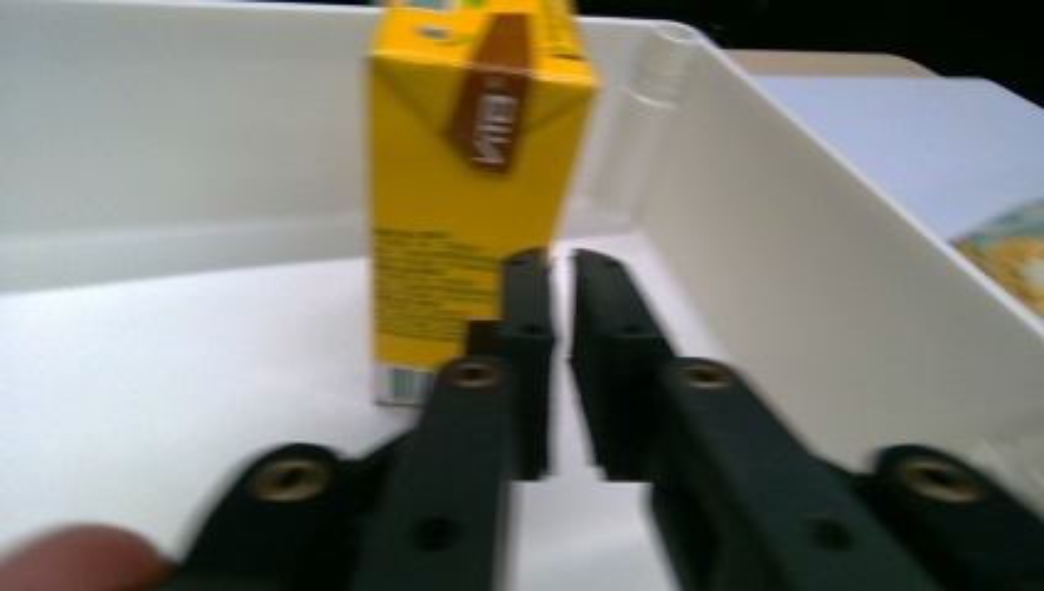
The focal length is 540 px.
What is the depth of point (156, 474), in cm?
14.2
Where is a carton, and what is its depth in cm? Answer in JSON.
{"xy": [483, 82], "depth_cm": 10.0}
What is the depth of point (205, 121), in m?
0.177
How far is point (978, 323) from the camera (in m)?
0.118
